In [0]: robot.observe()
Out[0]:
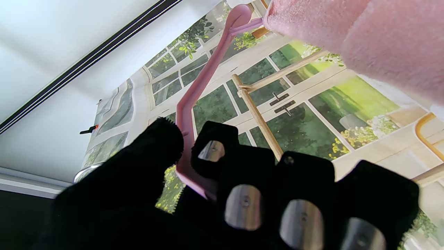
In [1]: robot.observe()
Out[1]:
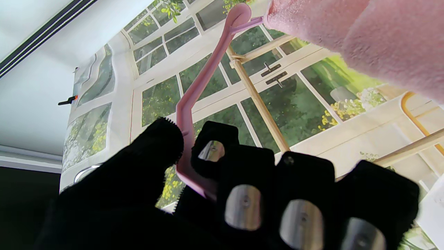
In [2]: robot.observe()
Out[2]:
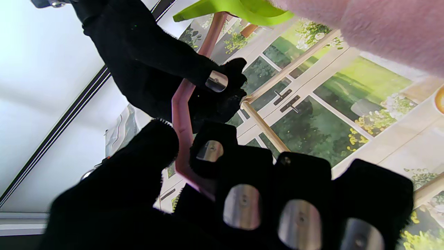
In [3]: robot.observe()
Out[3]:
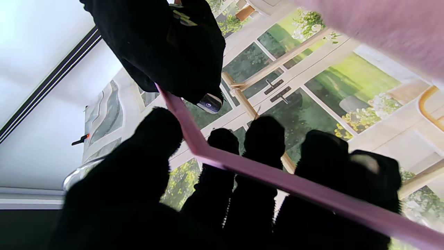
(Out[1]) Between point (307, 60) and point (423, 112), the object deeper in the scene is point (307, 60).
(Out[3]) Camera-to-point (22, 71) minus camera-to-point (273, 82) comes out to 0.173 meters.
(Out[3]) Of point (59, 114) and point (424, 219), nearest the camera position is point (424, 219).
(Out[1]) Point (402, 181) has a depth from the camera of 0.064 meters.
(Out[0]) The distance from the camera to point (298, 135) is 0.540 meters.
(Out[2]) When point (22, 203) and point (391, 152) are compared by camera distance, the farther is point (22, 203).
